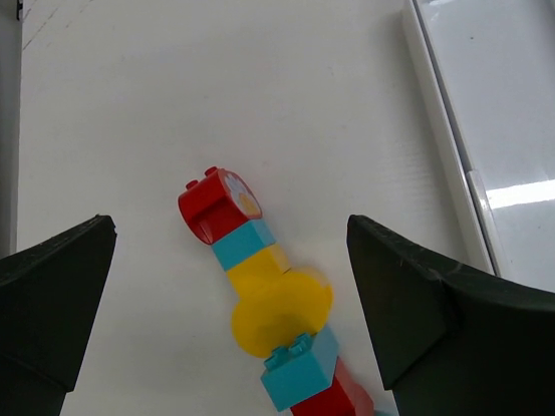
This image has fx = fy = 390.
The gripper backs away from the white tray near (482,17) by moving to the left.
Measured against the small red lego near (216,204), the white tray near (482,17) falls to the right in the image.
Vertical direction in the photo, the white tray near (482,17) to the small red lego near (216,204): down.
